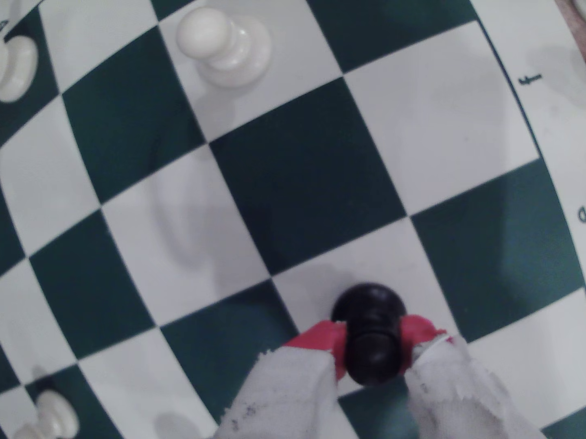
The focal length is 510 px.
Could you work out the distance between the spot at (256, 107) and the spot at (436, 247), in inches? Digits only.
2

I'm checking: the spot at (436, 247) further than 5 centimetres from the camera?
yes

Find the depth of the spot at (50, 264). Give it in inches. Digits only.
5

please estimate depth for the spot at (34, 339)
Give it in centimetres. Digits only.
14

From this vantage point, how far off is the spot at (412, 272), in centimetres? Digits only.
12

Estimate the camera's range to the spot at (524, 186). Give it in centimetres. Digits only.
11

